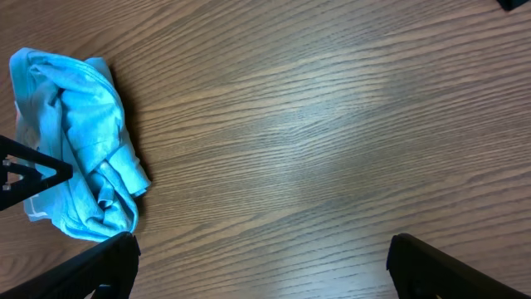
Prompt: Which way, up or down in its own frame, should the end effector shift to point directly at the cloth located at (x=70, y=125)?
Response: down

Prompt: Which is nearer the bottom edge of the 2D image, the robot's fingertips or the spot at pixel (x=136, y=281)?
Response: the spot at pixel (x=136, y=281)

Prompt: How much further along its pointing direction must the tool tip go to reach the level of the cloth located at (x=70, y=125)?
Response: 219 mm

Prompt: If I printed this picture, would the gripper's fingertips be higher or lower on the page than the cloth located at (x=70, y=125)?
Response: lower

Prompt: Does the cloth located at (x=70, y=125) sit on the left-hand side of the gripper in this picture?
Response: yes

